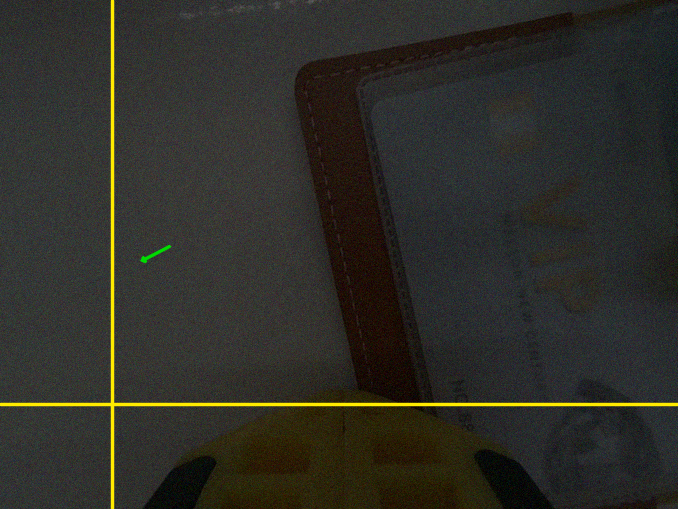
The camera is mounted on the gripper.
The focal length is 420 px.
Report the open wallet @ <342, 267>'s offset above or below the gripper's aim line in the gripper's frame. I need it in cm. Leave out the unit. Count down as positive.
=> -3.3
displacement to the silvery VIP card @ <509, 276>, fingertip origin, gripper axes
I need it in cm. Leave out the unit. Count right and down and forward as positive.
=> [+3.2, -3.2, +0.4]
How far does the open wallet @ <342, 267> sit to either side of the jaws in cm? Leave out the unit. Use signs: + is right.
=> -0.1
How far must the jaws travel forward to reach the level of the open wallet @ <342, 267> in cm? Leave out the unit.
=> 0.6
